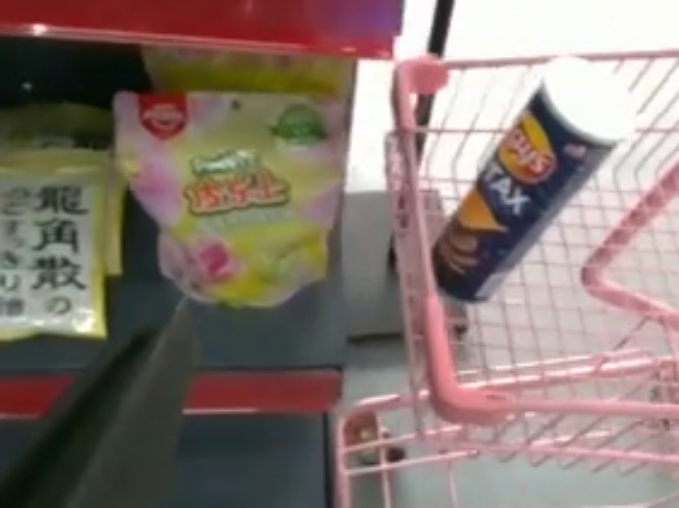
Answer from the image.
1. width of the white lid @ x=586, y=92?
approx. 6.6 cm
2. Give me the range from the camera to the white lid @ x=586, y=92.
approx. 48.6 cm
